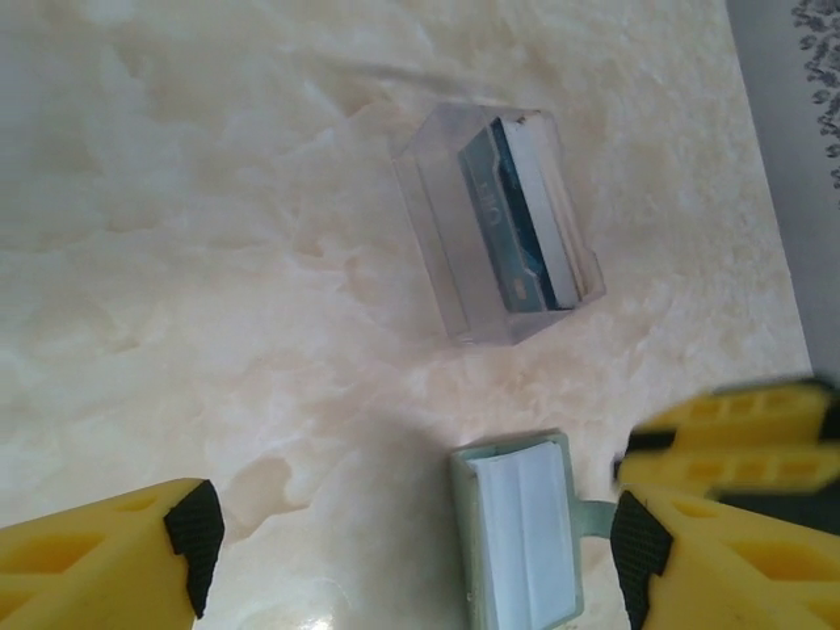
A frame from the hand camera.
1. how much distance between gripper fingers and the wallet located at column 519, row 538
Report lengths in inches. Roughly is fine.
Approximately 8 inches.
